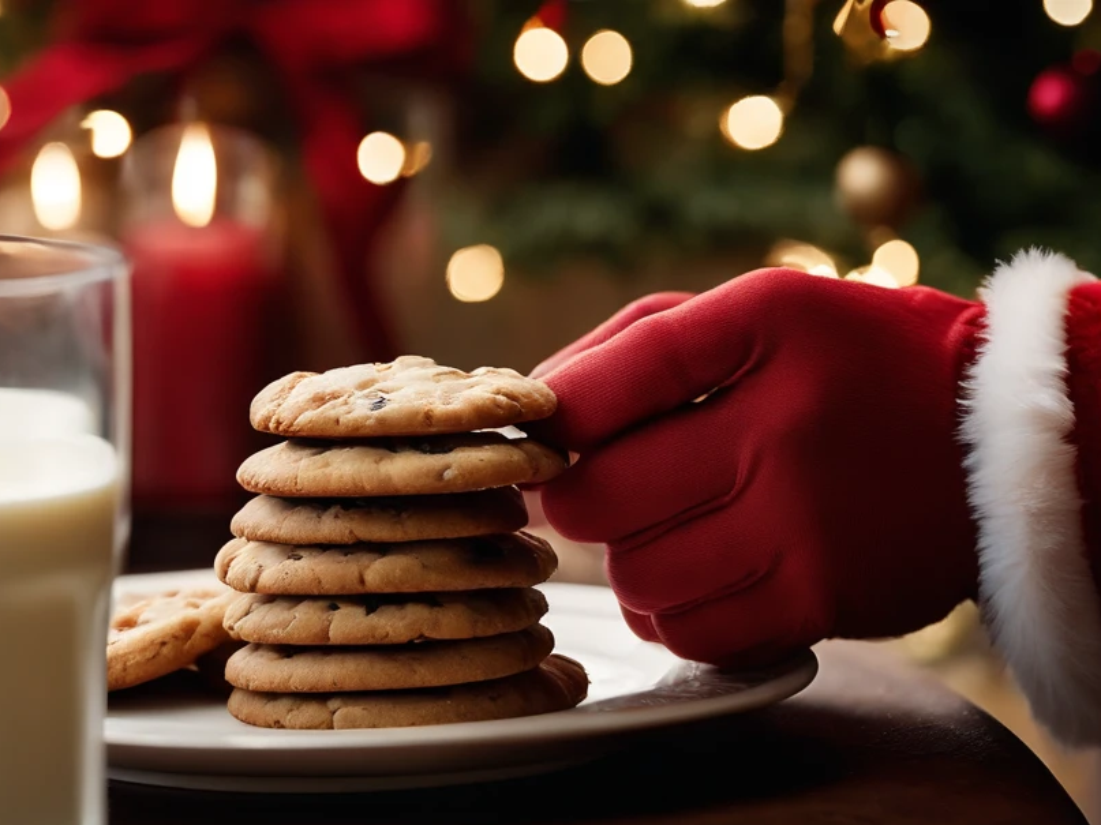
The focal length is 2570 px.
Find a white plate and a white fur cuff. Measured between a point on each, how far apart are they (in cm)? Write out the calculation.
White plate: at (441, 747), depth ≈ 55.3 cm
White fur cuff: at (1036, 506), depth ≈ 63.7 cm
Gap across the image ≈ 16.1 cm
Depth gap = 63.7 − 55.3 = 8.4 cm
Straight-line distance = √(gap across the image² + depth gap²) = √(16.1² + 8.4²) = 18.2 cm
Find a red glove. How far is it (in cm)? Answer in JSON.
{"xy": [770, 461], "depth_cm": 62.5}
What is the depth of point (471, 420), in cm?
58.2
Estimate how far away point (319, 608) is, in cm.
59.3
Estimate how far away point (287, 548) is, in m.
0.601
